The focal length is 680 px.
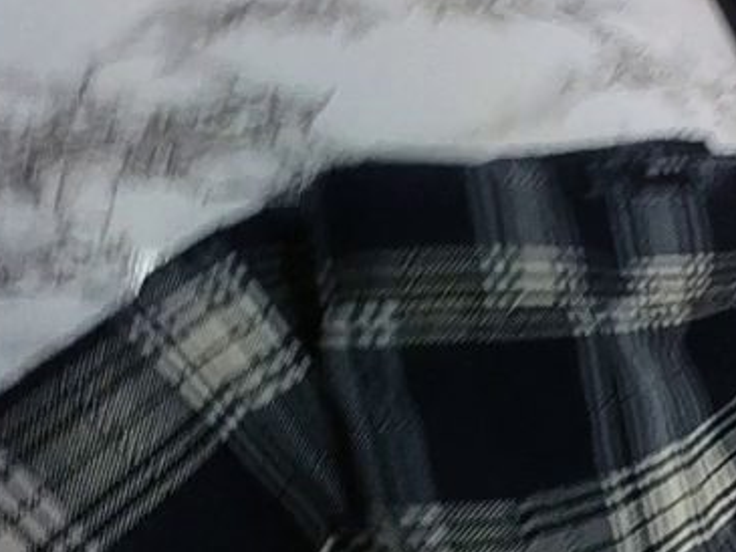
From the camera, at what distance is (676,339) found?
23.2 centimetres

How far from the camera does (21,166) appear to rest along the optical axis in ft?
0.71

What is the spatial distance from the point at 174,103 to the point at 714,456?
243 millimetres

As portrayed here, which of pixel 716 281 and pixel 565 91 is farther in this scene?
pixel 565 91

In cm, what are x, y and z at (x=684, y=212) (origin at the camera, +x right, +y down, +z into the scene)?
(12.1, -2.6, 24.1)

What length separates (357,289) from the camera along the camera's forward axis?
170 millimetres

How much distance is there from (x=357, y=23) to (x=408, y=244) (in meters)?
0.16

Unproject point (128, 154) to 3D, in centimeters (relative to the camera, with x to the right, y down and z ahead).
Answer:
(-8.7, -4.4, 23.3)

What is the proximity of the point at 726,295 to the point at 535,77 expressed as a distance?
14.8 cm

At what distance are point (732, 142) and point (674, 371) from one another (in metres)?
0.24

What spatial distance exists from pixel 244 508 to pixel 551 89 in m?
0.26

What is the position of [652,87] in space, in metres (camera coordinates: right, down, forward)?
(0.167, -0.115, 0.370)

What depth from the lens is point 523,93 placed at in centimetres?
32.1

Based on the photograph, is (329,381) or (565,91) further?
(565,91)

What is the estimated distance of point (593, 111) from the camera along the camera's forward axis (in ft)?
1.11

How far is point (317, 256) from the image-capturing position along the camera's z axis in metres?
0.17

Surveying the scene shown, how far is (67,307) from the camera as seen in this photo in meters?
0.21

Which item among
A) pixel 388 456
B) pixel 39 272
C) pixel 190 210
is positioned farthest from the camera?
pixel 190 210

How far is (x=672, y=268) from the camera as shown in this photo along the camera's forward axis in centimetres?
23.3

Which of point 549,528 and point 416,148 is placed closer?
point 549,528

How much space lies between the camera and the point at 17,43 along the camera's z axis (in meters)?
0.23

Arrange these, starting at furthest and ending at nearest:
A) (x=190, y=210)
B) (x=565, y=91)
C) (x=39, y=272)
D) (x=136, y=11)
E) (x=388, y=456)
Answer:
1. (x=565, y=91)
2. (x=136, y=11)
3. (x=190, y=210)
4. (x=39, y=272)
5. (x=388, y=456)

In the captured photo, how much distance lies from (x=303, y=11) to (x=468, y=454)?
0.691 ft
